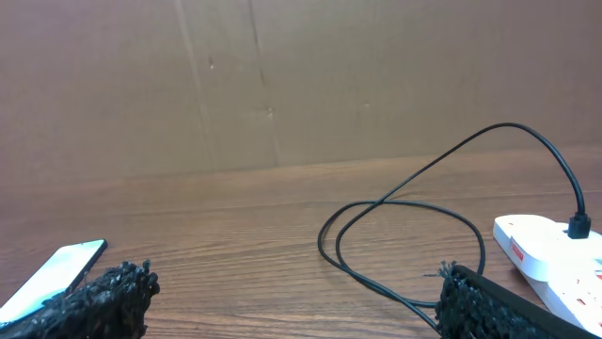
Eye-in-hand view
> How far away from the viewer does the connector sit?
26.1 cm.
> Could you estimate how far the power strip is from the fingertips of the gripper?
27.7 cm.
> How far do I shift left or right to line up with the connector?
Right: 24.2 cm.
